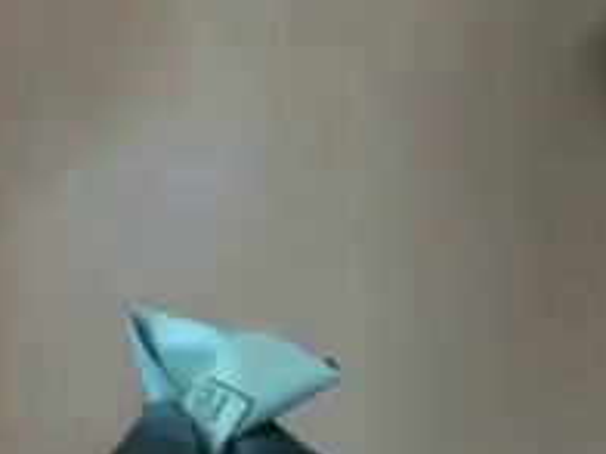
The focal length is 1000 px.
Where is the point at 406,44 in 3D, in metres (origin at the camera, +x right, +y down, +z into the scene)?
(0.019, -0.035, 0.201)

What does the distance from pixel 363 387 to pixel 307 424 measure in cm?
1.3

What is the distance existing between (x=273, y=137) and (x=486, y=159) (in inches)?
1.67

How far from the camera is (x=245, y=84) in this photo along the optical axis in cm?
18.9

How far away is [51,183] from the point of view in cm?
17.5

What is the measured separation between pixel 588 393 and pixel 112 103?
0.106m

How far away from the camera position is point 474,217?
0.654 ft

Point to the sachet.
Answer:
(233, 369)

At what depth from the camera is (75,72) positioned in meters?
0.179

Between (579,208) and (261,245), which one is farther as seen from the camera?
(579,208)

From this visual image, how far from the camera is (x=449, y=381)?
0.193 m

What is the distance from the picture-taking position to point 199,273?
0.592ft

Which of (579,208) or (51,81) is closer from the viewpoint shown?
(51,81)

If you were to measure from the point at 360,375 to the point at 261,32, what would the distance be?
66 mm

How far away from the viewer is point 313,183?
190mm

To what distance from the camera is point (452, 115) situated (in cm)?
20.1

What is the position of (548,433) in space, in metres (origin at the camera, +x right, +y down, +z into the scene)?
(0.045, 0.039, 0.197)

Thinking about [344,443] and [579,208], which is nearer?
[344,443]
